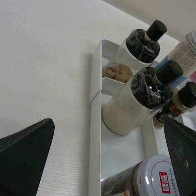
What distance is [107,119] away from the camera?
0.304 m

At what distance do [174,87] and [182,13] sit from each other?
14.48 inches

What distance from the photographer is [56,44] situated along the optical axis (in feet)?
1.232

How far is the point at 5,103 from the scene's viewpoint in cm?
26.9

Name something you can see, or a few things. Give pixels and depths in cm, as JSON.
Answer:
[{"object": "tall black-topped bottle", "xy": [144, 42], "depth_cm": 29.7}, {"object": "silver-capped bottle", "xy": [191, 50], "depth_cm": 30.4}]

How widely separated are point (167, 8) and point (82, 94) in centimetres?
45.7

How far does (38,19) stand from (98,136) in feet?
0.896

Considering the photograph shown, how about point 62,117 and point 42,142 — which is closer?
point 42,142

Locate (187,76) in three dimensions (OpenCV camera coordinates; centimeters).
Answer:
(16.8, -4.0, 34.3)

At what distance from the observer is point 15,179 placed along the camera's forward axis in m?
0.098

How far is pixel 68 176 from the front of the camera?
24.8 cm

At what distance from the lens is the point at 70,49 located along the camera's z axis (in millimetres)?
386

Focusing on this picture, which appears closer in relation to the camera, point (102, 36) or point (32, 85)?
point (32, 85)

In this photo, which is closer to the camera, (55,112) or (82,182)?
(82,182)

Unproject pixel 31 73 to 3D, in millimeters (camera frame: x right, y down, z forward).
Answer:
(-106, -39, 314)

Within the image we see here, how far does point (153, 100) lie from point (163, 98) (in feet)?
0.044

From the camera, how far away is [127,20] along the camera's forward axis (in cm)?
56.7

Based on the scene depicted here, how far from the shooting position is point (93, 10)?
1.667 ft
